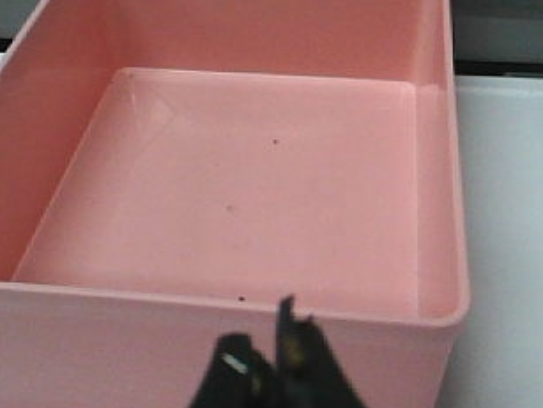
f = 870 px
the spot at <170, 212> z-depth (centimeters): 51.3
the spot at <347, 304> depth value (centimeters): 46.0
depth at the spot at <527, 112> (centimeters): 58.5
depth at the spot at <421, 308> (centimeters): 44.7
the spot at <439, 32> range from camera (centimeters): 49.9
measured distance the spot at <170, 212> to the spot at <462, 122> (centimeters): 20.6
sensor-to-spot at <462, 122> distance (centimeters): 57.9
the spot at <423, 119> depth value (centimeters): 54.4
